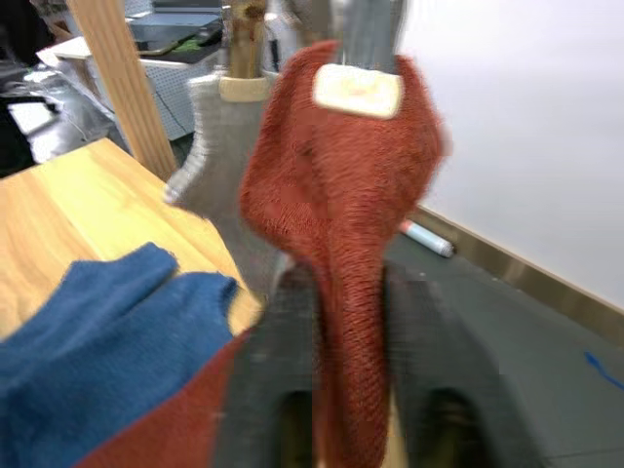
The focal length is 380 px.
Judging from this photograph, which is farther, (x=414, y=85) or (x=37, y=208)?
(x=37, y=208)

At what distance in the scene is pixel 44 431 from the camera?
216mm

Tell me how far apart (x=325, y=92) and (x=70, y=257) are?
32.5cm

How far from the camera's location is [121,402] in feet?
0.751

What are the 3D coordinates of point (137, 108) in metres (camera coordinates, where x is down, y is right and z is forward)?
(-0.142, -0.200, 0.436)

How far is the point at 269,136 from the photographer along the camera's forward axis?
108 millimetres

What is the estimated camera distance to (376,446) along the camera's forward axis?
0.255 feet

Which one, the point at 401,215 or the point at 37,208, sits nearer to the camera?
the point at 401,215

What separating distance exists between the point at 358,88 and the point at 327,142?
0.018 meters

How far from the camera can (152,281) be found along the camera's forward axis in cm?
30.0

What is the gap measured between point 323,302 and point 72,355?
23.3cm

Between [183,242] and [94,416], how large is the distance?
0.158 meters

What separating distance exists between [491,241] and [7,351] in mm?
1073

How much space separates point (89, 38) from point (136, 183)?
149 mm

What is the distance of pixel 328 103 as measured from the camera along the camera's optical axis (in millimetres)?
104

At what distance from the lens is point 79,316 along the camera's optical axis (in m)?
0.280

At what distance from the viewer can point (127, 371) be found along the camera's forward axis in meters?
0.241

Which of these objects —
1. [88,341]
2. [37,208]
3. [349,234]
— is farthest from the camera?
[37,208]

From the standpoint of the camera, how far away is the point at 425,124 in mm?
94

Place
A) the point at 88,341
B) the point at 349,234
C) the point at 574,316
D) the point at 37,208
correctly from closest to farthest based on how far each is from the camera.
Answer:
the point at 349,234 → the point at 88,341 → the point at 37,208 → the point at 574,316

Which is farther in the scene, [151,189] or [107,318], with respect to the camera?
[151,189]

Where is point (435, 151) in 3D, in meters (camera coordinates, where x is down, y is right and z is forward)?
(-0.020, 0.031, 0.095)

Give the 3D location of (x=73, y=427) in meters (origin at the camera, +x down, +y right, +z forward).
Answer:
(0.114, -0.138, 0.218)
